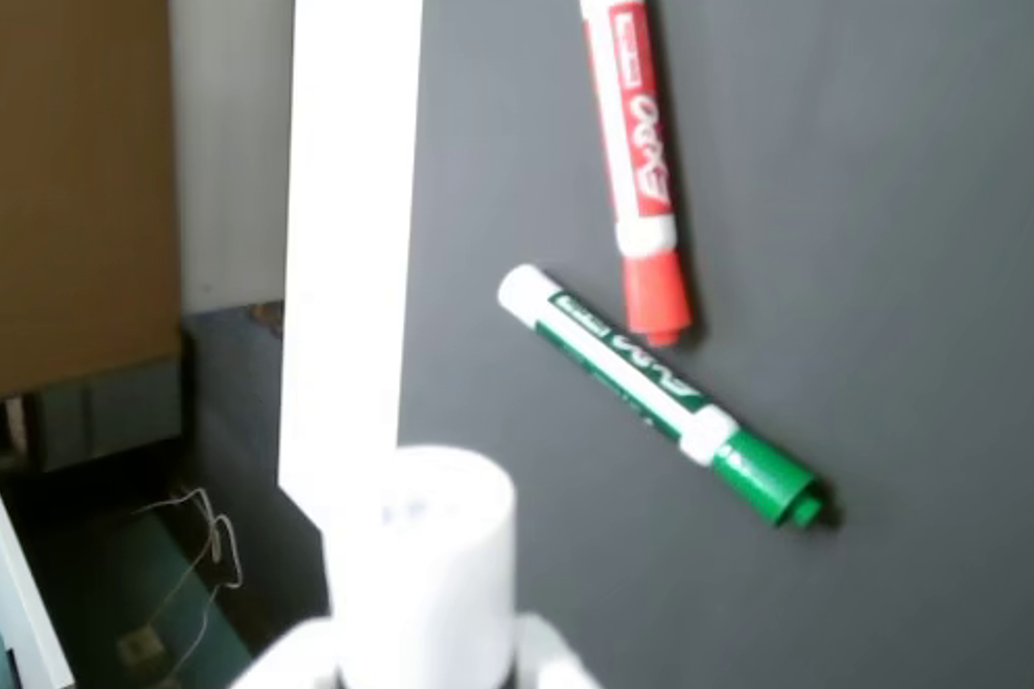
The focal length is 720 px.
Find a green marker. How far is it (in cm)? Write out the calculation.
Position in the image: (670, 406)
Endpoints: (510, 275), (814, 515)
Size in the image = sqrt((814 - 510)**2 + (515 - 275)**2) = 387 px
Actual size ~ 12.6 cm
Distance = focal length * actual size / size in the image = 720 * 12.6 / 387 = 23.4 cm
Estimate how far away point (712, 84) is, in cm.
22.0
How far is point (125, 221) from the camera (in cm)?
65.4
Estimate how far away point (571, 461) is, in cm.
28.8
